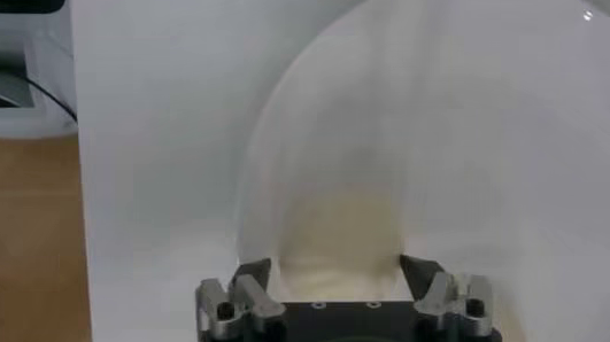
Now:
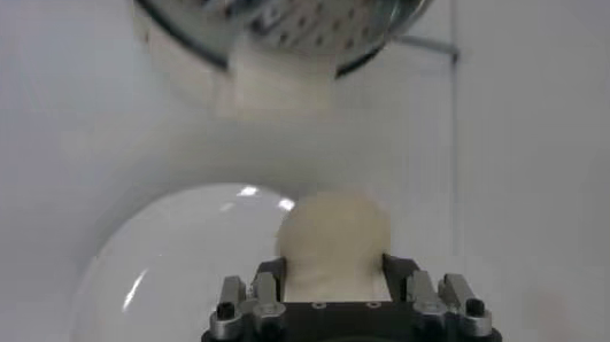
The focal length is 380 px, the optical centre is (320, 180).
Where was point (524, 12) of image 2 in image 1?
out of view
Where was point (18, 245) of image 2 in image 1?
[145, 103]
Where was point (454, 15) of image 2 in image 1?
out of view
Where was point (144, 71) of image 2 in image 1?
out of view
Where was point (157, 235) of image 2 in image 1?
[356, 80]
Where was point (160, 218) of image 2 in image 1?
[361, 45]
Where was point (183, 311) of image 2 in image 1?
[400, 211]
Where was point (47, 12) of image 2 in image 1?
out of view
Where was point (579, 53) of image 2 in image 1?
out of view
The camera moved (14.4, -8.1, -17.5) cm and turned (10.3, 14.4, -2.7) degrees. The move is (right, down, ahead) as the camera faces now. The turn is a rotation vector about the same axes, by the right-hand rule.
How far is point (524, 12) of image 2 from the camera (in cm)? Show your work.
In image 1: out of view, so can't triangulate
Depth ≈ 50.9 cm
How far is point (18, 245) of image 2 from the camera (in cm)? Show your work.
In image 1: (145, 103)
Lens distortion: small
Without the rotation = (145, 103) rotated by (-10.3, -14.4, 2.7) degrees = (20, 154)
Shift in y = 154 − 245 = -91 px
Pixels from centre = 154 − 180 = -26 px
Depth = (focal length × move down − pixels from centre × move ahead) ÷ shift = (380 × (-8.1) − (-26) × (-17.5)) ÷ (-91) = (-3078 − 455) ÷ (-91) = -3533 ÷ (-91) = 38.8 cm
